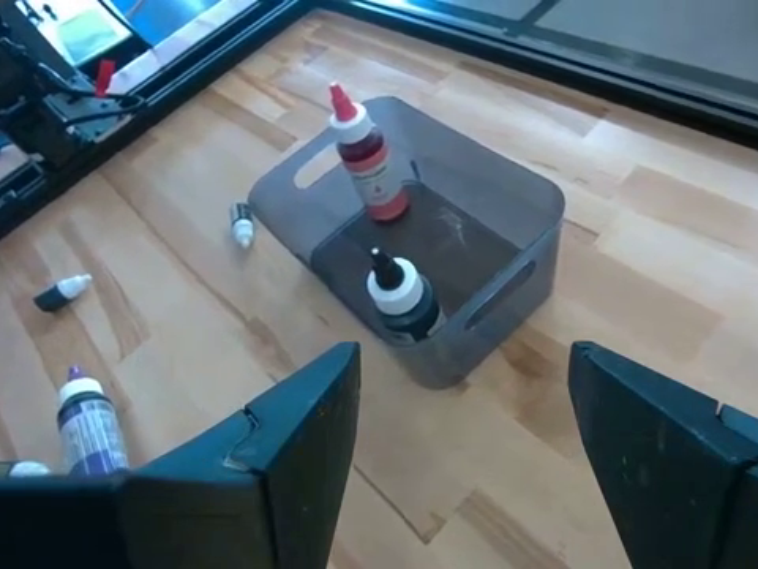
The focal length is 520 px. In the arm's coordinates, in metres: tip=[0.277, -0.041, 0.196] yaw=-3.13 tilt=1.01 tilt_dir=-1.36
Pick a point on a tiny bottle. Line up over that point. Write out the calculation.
Tiny bottle: at (242, 226)
Where the gripper would land: (564, 535)
Gap right in the picture ≈ -0.240 m
Gap up in the picture ≈ 0.256 m
Picture right, in the arm's axes = (cos(yaw), sin(yaw)) = (cos(-3.13), sin(-3.13)) = (-1.000, -0.012)
Picture up, in the arm's axes = (-sin(yaw), cos(yaw)) = (0.012, -1.000)
Move = gap right × picture right + gap up × picture up = -0.240 × (-1.000, -0.012) + 0.256 × (0.012, -1.000) = (0.243, -0.253) m
New position = tip + move = (0.277, -0.041) + (0.243, -0.253) = (0.520, -0.294) m
Distance to move = √(0.243² + (-0.253)²) = 0.351 m
Lined up already (within 0.02 m)? 0.351 ≥ 0.02, so no
